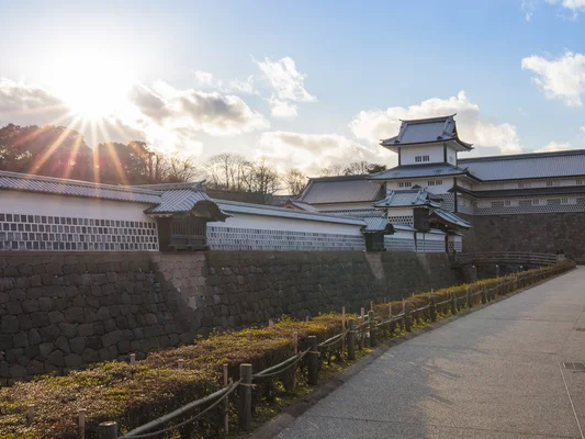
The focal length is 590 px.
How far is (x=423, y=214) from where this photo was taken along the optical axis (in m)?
36.3

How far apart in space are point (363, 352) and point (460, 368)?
79.0 inches

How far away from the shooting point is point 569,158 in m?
51.9

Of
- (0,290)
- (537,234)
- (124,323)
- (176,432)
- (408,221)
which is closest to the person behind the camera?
(176,432)

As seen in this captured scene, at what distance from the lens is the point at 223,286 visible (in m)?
16.5

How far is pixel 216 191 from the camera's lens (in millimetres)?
54209

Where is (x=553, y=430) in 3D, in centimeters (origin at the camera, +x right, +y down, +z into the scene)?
(304, 246, 681)

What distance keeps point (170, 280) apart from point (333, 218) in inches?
476

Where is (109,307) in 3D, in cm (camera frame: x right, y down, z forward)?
(-377, 182, 1223)

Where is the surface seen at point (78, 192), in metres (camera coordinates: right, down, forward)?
(-4.48, -0.56, 12.45)

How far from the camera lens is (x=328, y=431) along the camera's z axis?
699 centimetres

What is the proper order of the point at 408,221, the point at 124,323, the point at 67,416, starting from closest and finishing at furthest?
1. the point at 67,416
2. the point at 124,323
3. the point at 408,221

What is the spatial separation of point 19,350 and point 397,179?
4210 centimetres

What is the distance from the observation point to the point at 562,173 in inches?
1993

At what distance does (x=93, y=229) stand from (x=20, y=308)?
291 centimetres

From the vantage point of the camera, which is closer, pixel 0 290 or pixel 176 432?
pixel 176 432

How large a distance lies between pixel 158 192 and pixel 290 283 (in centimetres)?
660

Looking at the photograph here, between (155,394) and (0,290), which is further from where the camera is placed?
(0,290)

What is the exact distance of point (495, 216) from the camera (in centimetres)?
5225

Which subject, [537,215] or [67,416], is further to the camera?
[537,215]

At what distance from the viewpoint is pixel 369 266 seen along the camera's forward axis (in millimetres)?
27186

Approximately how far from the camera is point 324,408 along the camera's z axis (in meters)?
7.97

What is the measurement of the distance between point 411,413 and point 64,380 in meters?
4.25
